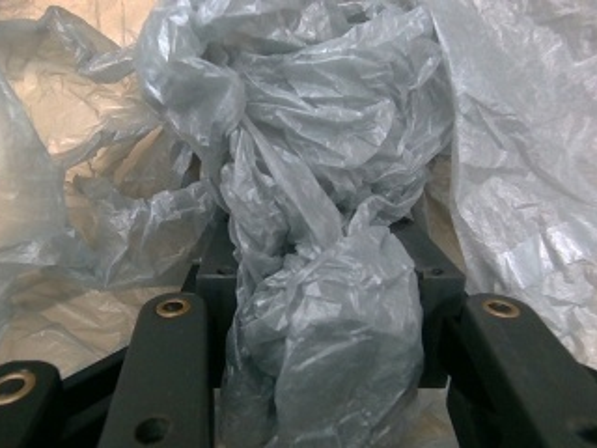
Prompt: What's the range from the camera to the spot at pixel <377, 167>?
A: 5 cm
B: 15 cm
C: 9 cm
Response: C

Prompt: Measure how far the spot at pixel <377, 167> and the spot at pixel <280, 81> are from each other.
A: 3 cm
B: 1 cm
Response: A

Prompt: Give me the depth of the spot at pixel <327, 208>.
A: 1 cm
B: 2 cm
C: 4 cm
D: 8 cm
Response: D

